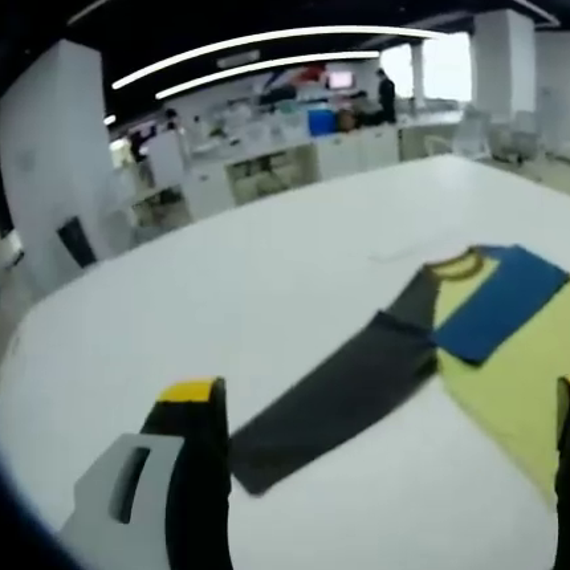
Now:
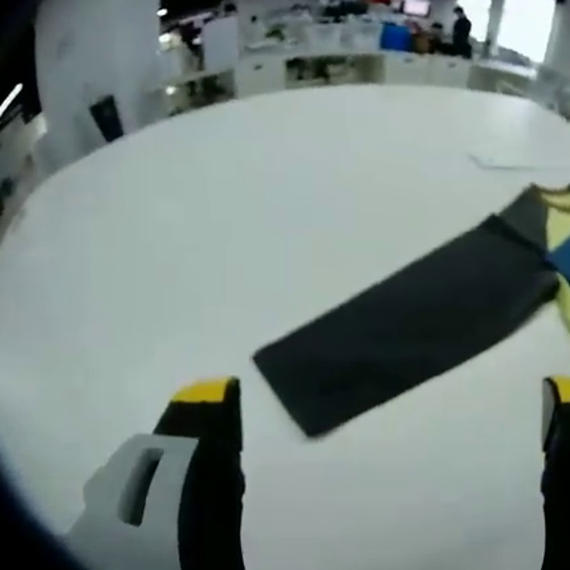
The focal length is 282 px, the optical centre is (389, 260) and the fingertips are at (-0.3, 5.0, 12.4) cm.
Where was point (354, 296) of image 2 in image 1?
[275, 401]
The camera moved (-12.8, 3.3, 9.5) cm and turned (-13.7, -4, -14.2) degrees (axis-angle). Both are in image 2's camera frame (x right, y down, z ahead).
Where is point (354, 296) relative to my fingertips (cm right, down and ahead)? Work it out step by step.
Match in image 1: (275, 401)
Lens distortion: too large to triangulate
Depth ≈ 25.9 cm
Right of the camera = (x − centre x) × depth ÷ focal length = (354 − 389) × 25.9 ÷ 282 = -3.2 cm
Down from the camera = (y − centre y) × depth ÷ focal length = (296 − 260) × 25.9 ÷ 282 = 3.3 cm
From the fingertips = (right, down, depth) − fingertips = (-3.2, 3.3, 25.9) − (-0.3, 5.0, 12.4) = (-2.9, -1.7, 13.5) cm
If I closed now, would that point be between the fingertips? no
